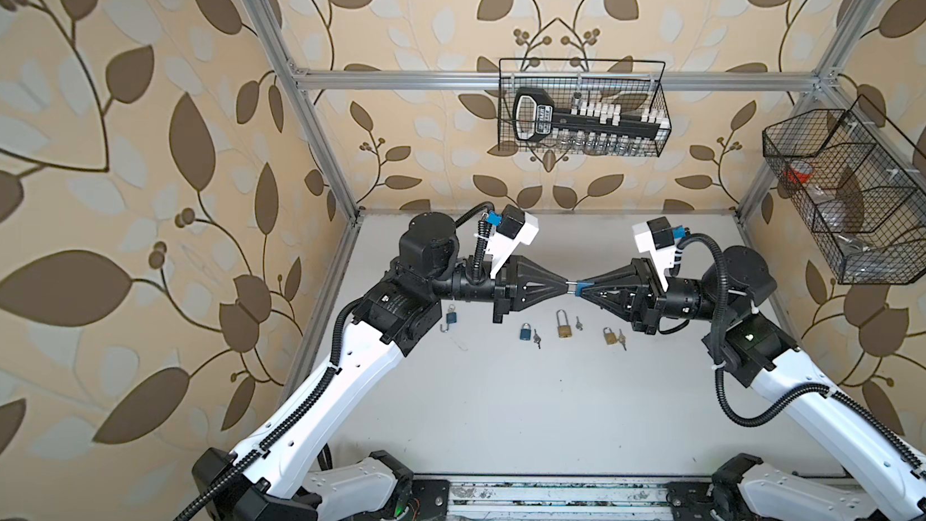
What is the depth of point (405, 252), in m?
0.492
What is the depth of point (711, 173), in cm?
115.7
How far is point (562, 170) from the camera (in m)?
1.153
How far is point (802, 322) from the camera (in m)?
1.007
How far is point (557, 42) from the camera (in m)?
0.889
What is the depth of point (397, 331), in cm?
46.9
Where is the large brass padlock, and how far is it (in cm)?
(564, 330), 97.5 cm
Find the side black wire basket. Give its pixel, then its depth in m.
(852, 181), 0.818 m
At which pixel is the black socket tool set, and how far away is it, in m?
(588, 125), 0.847 m
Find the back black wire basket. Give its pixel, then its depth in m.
(572, 107), 0.833 m
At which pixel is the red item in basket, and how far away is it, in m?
(800, 171), 0.895 m
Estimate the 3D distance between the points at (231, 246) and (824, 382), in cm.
96.5
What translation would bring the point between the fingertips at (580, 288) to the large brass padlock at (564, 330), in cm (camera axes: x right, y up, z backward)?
1.9, -13.4, -40.0
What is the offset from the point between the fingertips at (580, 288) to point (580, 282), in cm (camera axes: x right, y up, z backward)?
-0.1, 0.8, 0.4
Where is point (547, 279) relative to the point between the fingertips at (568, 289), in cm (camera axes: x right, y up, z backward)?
-3.1, 1.5, 1.8
